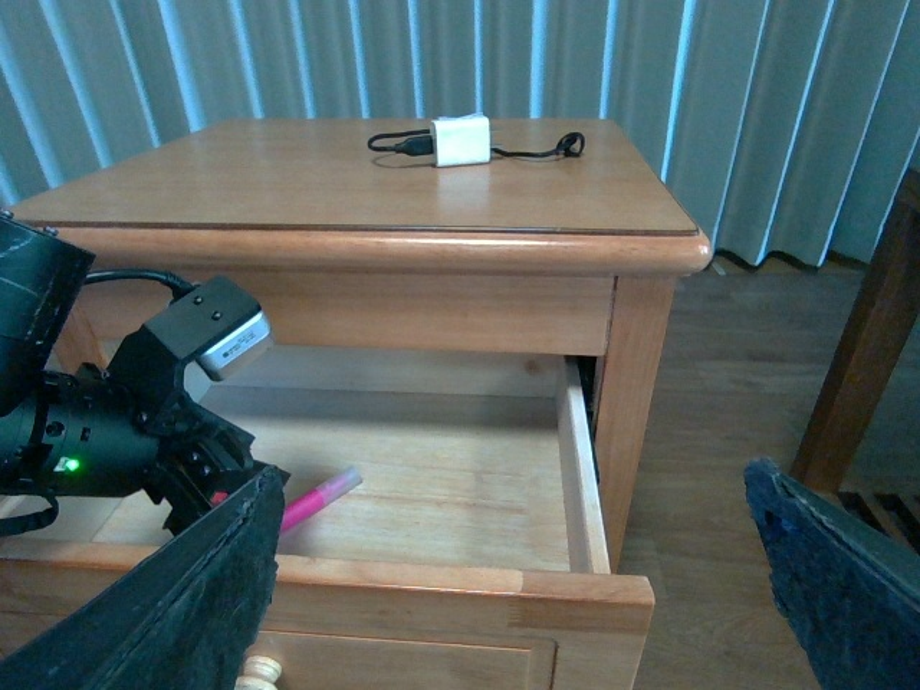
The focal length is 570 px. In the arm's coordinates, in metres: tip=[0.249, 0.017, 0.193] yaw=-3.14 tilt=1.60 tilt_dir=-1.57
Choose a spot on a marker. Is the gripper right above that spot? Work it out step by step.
Marker: pixel (321, 500)
Where the gripper would land: (503, 685)
Error right in the picture ≈ -0.120 m
Error up in the picture ≈ 0.243 m
Picture right, in the arm's axes = (cos(yaw), sin(yaw)) = (cos(-3.14), sin(-3.14)) = (-1.000, -0.002)
Picture up, in the arm's axes = (-sin(yaw), cos(yaw)) = (0.002, -1.000)
Move = error right * picture right + error up * picture up = -0.120 * (-1.000, -0.002) + 0.243 * (0.002, -1.000) = (0.120, -0.243) m
Target = tip + move = (0.249, 0.017) + (0.120, -0.243) = (0.369, -0.226) m
Length of the move = sqrt(0.120^2 + (-0.243)^2) = 0.271 m
Lined up (within 0.02 m)? 0.271 >= 0.02, so no
